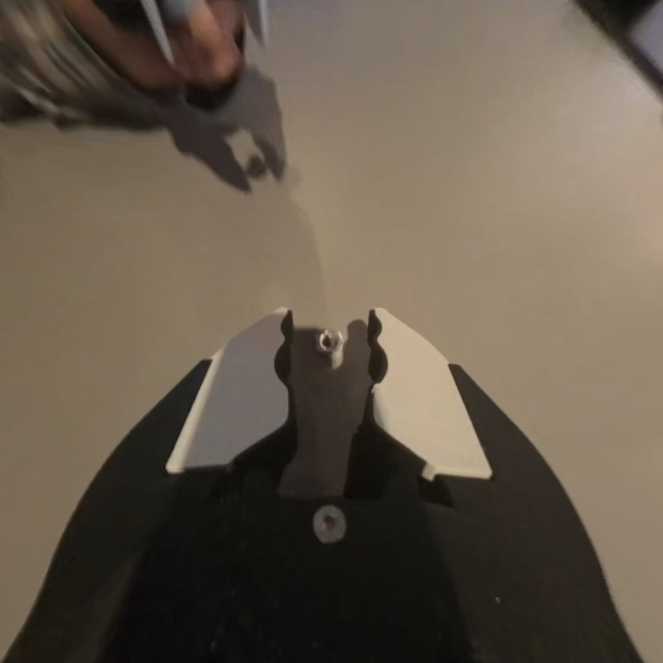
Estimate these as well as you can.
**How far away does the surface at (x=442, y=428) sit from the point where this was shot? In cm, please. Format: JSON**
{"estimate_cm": 7.2}

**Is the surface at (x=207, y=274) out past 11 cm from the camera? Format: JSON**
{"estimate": true}

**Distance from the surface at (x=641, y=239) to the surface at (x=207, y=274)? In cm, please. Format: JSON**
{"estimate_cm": 31.5}

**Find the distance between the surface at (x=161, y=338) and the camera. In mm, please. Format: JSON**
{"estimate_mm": 185}

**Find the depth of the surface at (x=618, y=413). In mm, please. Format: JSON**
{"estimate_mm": 168}

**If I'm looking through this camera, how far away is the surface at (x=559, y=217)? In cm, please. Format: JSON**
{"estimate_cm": 20.9}

